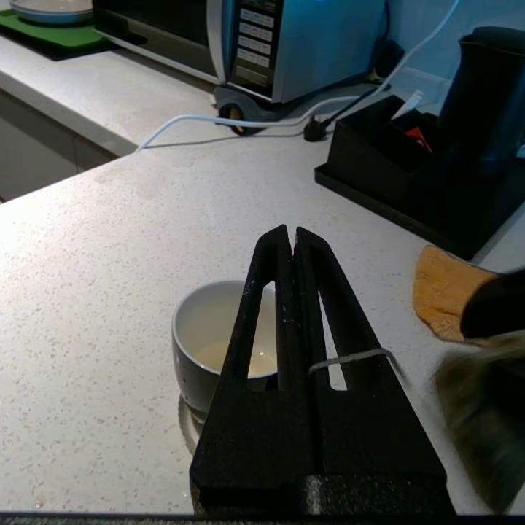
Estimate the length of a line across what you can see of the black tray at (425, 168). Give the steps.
Real size ≈ 27.2 cm
Edge pixels: (337, 124), (513, 212)
Size in the image = √((513 - 337)² + (212 - 124)²) = 197 px
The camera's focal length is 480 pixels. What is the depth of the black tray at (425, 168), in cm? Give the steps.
Depth = focal length × real size / size in the image = 480 × 27.2 / 197 = 66.3 cm
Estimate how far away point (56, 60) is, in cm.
95.1
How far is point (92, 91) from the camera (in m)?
0.853
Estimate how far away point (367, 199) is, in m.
0.620
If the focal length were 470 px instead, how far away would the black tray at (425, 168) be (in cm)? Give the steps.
Depth = focal length × real size / size in the image = 470 × 27.2 / 197 = 64.9 cm
